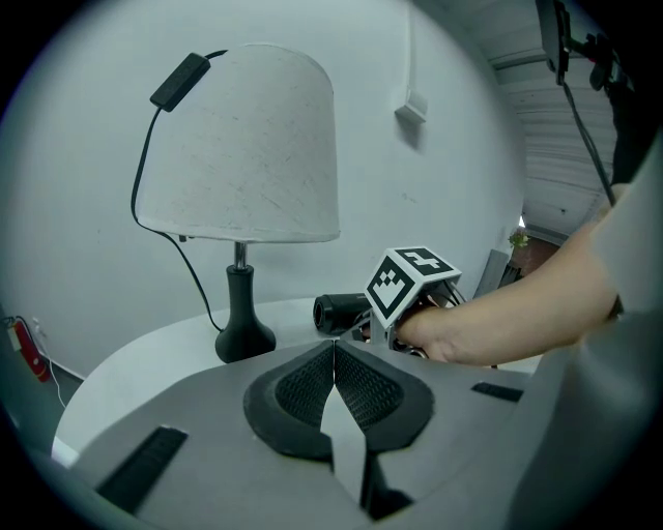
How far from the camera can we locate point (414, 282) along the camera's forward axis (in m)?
0.145

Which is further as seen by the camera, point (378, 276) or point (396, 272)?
point (378, 276)

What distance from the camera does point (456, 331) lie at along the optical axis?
12.0 centimetres

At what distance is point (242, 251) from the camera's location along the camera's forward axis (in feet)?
0.565

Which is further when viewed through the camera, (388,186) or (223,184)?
(388,186)

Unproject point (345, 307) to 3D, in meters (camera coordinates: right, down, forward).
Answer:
(0.023, 0.077, 0.266)

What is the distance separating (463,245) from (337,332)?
0.718m

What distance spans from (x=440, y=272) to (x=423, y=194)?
0.384 metres

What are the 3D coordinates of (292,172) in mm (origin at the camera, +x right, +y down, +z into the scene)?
(-27, -62, 95)

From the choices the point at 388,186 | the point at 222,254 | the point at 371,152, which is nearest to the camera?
the point at 222,254

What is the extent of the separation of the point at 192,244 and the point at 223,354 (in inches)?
8.31

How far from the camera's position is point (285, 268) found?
1.131 ft

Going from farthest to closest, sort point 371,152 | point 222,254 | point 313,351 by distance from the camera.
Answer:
point 371,152, point 222,254, point 313,351

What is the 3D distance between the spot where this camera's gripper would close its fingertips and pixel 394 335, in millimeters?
89

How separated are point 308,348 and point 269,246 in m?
0.267

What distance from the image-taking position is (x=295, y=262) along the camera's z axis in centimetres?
34.9

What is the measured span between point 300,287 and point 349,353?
0.299 meters

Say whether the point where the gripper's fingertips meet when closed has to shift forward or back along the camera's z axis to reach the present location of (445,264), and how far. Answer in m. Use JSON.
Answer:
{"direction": "forward", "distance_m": 0.055}

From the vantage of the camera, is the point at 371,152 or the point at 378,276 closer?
the point at 378,276

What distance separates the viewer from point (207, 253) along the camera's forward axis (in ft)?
0.849

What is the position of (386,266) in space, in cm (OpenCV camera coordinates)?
(6.5, 0.3, 18.1)

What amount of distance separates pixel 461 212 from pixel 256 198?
0.745 meters

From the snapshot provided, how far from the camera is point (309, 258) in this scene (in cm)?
35.9

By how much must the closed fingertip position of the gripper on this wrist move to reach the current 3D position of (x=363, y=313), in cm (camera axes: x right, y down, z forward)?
(4.5, 3.3, 15.4)

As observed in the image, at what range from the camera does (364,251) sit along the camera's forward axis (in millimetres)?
408

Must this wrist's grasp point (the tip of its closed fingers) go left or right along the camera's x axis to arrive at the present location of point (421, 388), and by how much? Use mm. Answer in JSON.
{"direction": "right", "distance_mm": 29}

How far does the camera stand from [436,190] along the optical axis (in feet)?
1.423
